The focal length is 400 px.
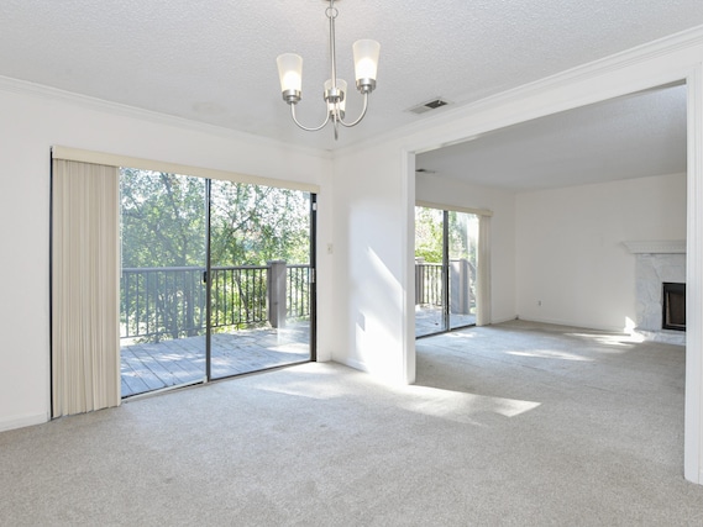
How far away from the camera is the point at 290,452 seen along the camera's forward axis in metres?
2.44

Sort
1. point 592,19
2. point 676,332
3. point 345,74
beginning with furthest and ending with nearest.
point 676,332 > point 345,74 > point 592,19

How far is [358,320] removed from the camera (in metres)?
4.24

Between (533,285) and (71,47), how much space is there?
7.20 m

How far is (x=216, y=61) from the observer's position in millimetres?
2424

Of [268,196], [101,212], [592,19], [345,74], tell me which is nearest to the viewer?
[592,19]

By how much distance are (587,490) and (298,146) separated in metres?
3.68

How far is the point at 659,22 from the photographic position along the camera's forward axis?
207 centimetres

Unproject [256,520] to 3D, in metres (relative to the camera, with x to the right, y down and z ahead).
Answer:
(-0.43, 1.17, 1.82)

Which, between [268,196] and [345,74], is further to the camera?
[268,196]

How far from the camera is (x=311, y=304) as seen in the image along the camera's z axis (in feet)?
14.6

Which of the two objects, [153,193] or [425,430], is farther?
[153,193]

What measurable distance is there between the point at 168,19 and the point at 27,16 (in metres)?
0.69

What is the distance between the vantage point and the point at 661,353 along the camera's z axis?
490 cm

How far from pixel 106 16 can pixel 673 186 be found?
22.8ft

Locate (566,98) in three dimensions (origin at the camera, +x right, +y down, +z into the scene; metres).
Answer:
(1.42, -1.09, 2.66)

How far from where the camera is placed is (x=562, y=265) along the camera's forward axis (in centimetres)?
691

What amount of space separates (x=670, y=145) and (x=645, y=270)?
2410 millimetres

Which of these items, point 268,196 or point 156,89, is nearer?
point 156,89

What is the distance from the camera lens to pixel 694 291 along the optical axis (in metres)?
2.15

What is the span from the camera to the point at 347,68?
253 centimetres

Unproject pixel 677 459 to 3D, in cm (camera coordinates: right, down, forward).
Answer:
(189, 114, 235)

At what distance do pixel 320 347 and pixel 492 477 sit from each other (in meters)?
2.58
